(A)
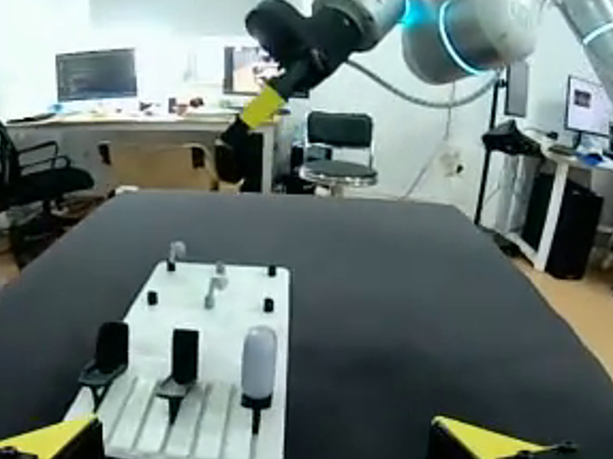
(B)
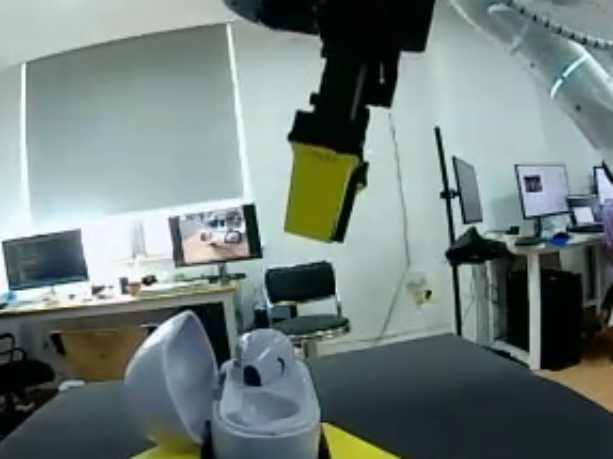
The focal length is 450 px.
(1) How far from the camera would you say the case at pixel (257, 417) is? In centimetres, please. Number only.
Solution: 9.2
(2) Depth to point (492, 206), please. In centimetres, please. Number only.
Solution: 293.3
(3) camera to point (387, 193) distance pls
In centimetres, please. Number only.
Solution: 289.4
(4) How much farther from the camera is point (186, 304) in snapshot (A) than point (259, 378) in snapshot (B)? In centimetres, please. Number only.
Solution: 34.6
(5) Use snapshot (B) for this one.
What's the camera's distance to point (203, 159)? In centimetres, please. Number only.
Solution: 279.3
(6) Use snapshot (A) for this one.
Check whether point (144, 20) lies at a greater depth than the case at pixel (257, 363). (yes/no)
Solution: Yes.
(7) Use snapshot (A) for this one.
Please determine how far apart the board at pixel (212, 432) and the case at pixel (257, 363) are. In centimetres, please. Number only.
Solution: 5.9
